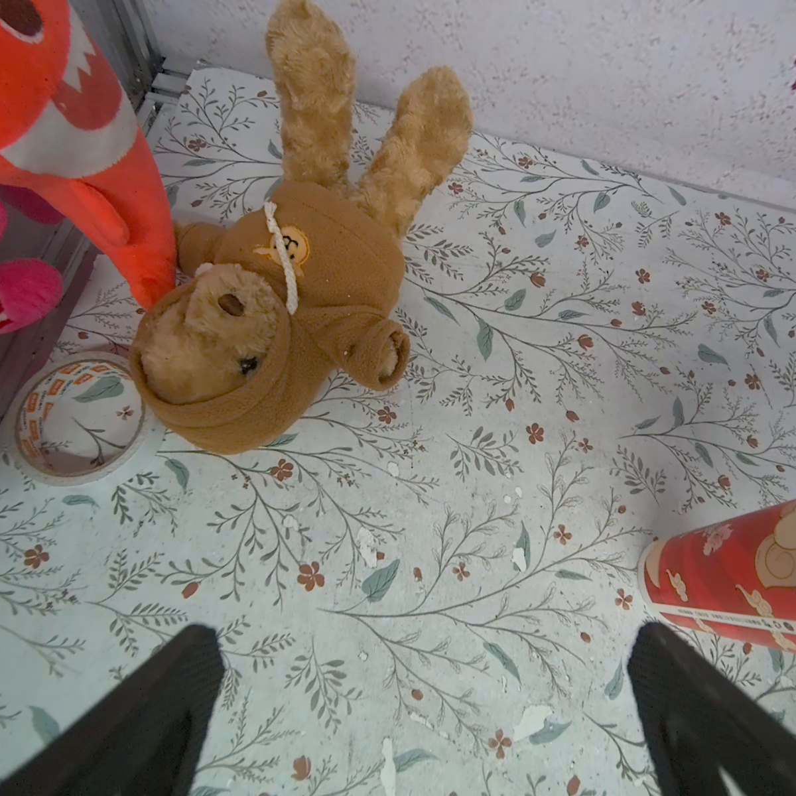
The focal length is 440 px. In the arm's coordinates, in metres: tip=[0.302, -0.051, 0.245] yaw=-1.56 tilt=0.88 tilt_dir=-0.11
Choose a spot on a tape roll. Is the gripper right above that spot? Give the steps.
Tape roll: at (89, 432)
Spot straight below the gripper: (388, 611)
Offset right in the image ≈ -0.220 m
Offset up in the image ≈ 0.111 m
Image right, in the arm's axes = (cos(yaw), sin(yaw)) = (cos(-1.56), sin(-1.56)) = (0.011, -1.000)
Image up, in the arm's axes = (-sin(yaw), cos(yaw)) = (1.000, 0.011)
Move = offset right × image right + offset up × image up = -0.220 × (0.011, -1.000) + 0.111 × (1.000, 0.011) = (0.109, 0.221) m
New position = tip + move = (0.302, -0.051) + (0.109, 0.221) = (0.411, 0.170) m
Distance to move = √(0.109² + 0.221²) = 0.246 m
Lined up (within 0.02 m)? 0.246 ≥ 0.02, so no
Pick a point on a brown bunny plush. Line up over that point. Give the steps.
Brown bunny plush: at (278, 313)
Spot straight below the gripper: (388, 611)
Offset right in the image ≈ -0.077 m
Offset up in the image ≈ 0.158 m
Image right, in the arm's axes = (cos(yaw), sin(yaw)) = (cos(-1.56), sin(-1.56)) = (0.011, -1.000)
Image up, in the arm's axes = (-sin(yaw), cos(yaw)) = (1.000, 0.011)
Move = offset right × image right + offset up × image up = -0.077 × (0.011, -1.000) + 0.158 × (1.000, 0.011) = (0.157, 0.079) m
New position = tip + move = (0.302, -0.051) + (0.157, 0.079) = (0.459, 0.028) m
Distance to move = √(0.157² + 0.079²) = 0.176 m
Lined up before moving (within 0.02 m)? 0.176 ≥ 0.02, so no
